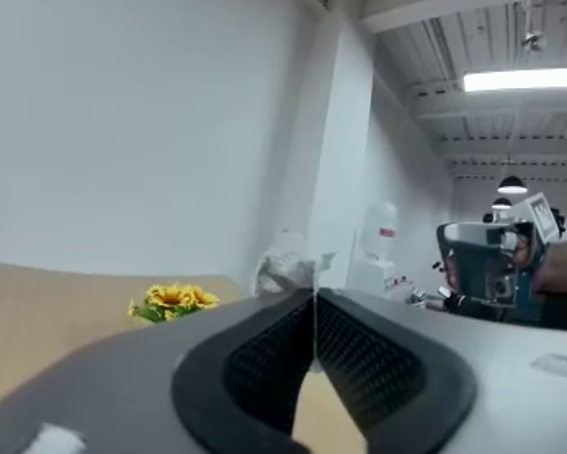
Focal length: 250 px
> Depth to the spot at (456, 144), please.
Approximately 11.6 ft.
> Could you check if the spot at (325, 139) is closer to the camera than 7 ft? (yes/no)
Yes.
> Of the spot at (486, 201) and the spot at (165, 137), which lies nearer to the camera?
The spot at (165, 137).
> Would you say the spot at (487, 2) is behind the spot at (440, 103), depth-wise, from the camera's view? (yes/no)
No.
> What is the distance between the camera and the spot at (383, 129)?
Approximately 7.3 ft.
